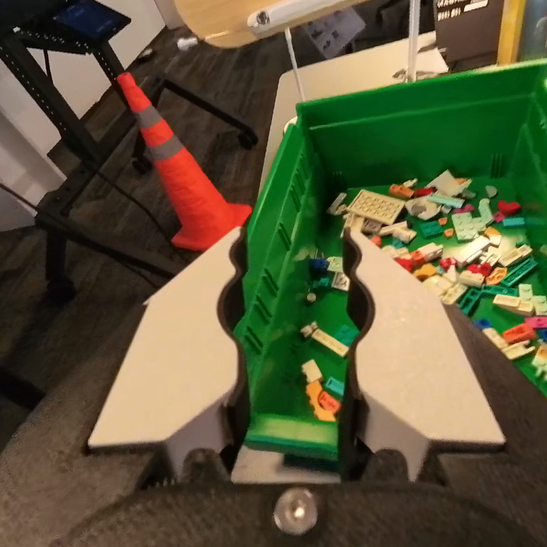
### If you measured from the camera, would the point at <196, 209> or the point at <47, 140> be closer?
point at <196, 209>

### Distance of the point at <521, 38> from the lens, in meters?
0.37

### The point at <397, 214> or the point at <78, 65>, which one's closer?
point at <397, 214>

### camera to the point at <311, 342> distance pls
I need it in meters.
0.29

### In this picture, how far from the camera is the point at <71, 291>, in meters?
1.66

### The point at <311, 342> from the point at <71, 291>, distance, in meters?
1.64

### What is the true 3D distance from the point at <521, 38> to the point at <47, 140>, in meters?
3.16

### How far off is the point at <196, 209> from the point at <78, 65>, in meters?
2.49

